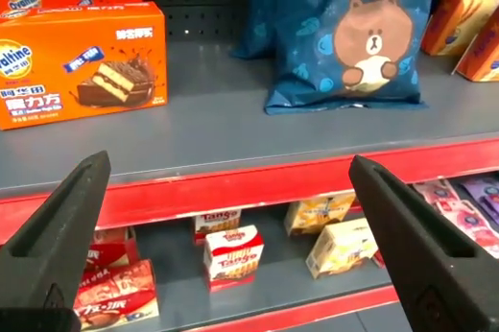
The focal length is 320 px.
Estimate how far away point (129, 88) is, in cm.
35.3
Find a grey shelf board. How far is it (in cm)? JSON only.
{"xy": [209, 133], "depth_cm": 34.4}
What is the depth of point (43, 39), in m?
0.282
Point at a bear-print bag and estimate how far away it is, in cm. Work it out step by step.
Location: (346, 39)
Opposite edges: (277, 57), (415, 57)
Size in pixels = 415 − 277 = 138 px
Physical size ≈ 15.0 cm
Distance = focal length × physical size ÷ size in pixels = 320 × 15.0 ÷ 138 = 34.8 cm
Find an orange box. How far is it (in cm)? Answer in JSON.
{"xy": [67, 63], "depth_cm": 30.6}
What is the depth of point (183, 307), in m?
0.623
